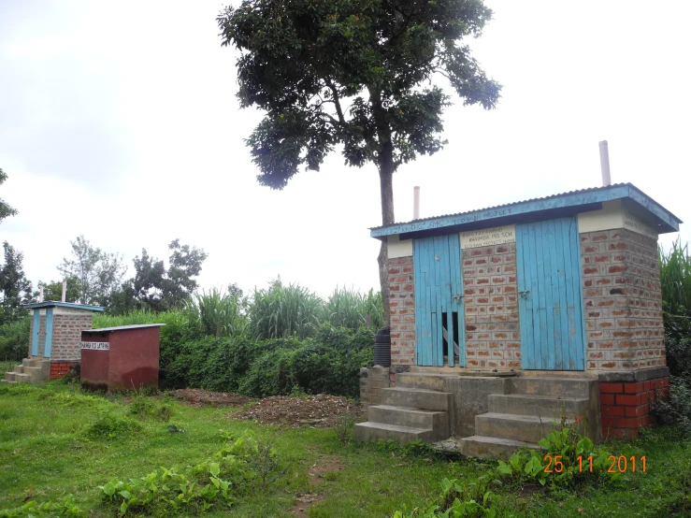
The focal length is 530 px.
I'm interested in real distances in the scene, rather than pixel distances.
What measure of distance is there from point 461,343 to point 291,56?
296 inches

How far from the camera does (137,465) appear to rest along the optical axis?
6004mm

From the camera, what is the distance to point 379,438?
6691 millimetres

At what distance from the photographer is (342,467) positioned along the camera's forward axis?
5.89 metres

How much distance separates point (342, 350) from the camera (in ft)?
36.8

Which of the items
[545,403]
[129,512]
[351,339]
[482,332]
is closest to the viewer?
[129,512]

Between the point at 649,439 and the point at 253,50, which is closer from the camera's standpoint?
the point at 649,439

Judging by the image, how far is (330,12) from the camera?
438 inches

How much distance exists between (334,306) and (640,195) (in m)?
8.88

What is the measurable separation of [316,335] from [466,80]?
6825 mm

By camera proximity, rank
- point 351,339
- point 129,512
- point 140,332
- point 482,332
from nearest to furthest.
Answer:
point 129,512
point 482,332
point 351,339
point 140,332

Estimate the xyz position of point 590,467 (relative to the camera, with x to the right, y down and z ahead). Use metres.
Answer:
(2.08, 1.78, 4.53)

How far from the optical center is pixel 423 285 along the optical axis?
307 inches

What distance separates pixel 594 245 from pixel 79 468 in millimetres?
6467

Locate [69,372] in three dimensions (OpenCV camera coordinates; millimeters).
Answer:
(-7886, 3248, 15227)

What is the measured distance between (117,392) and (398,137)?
8923 mm

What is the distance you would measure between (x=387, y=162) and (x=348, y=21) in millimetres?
3085

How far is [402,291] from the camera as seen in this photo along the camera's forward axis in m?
8.00

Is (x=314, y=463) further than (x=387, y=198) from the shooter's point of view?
No

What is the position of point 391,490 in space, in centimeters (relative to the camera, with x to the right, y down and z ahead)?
(43, 215, 495)

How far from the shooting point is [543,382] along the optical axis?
20.3ft

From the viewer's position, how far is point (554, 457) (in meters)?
4.70

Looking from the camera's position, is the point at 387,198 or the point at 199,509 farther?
the point at 387,198
